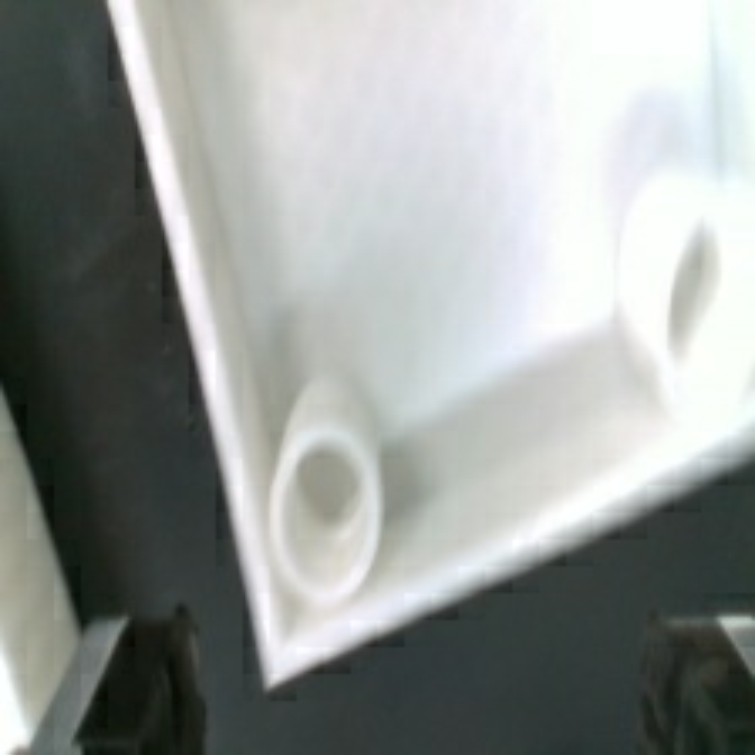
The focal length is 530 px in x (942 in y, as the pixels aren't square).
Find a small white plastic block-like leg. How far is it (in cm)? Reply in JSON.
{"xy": [325, 497], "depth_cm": 17.9}
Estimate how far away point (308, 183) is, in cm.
16.5
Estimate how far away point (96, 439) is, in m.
0.178
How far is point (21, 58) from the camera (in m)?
0.157
